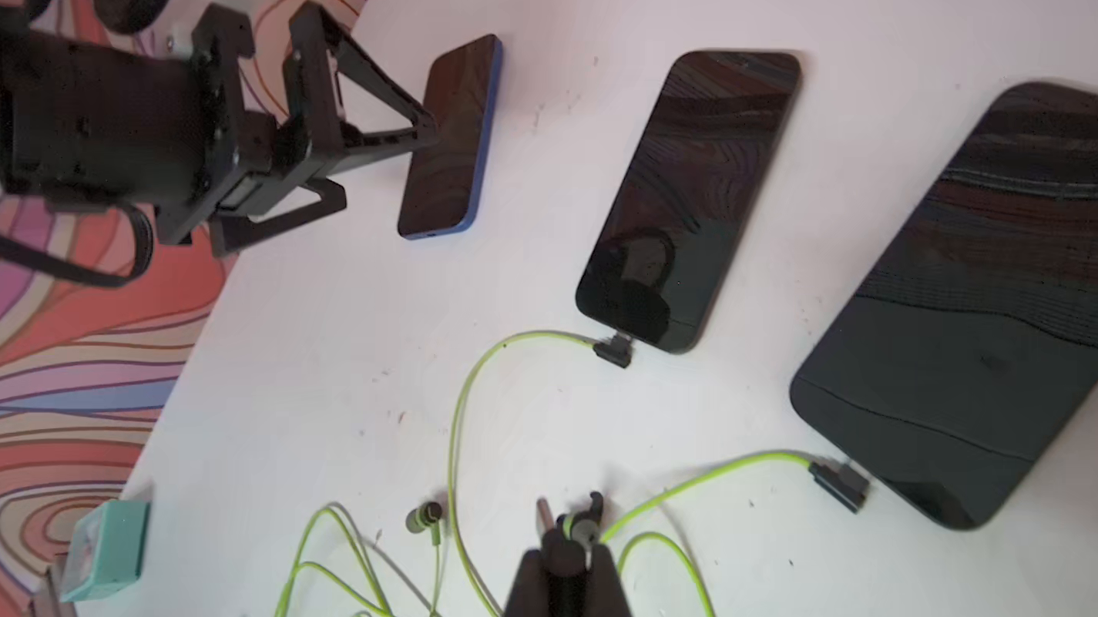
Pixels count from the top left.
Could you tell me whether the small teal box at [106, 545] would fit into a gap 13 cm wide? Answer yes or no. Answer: Yes.
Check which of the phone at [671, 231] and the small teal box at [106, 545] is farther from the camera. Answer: The small teal box.
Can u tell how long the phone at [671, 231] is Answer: Around 14.9 cm.
